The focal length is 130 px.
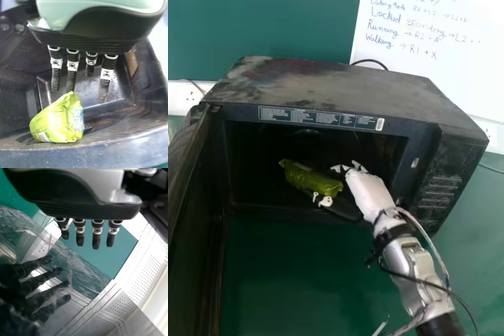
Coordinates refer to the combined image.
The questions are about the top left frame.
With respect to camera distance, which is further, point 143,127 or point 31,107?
point 31,107

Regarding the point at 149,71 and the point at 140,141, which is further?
the point at 149,71

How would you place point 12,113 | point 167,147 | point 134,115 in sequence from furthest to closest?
point 12,113
point 134,115
point 167,147

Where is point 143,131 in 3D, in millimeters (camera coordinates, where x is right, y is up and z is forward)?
(50, -41, 101)

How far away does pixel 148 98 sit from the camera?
18.8 cm

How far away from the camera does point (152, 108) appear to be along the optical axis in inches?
6.71

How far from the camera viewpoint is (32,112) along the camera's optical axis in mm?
376

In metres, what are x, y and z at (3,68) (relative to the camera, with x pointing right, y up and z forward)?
(-0.207, 0.040, 0.299)

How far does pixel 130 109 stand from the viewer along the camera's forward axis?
1.060 feet

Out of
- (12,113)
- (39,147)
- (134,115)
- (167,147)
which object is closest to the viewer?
(167,147)

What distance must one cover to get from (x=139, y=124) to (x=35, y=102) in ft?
1.09

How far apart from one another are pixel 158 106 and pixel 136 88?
0.16m

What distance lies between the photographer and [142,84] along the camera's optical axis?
0.21 meters

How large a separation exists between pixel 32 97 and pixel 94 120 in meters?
0.20

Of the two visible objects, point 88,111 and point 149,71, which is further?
point 88,111

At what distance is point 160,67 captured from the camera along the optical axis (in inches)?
3.98

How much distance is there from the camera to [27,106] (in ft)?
1.21

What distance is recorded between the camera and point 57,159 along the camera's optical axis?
11.6 centimetres

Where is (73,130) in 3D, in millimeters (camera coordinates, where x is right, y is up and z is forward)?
(-11, -51, 138)

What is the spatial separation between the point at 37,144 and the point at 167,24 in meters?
0.20

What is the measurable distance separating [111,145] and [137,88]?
0.625 ft

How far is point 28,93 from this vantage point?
37.8 centimetres

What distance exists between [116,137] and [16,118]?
11.88 inches
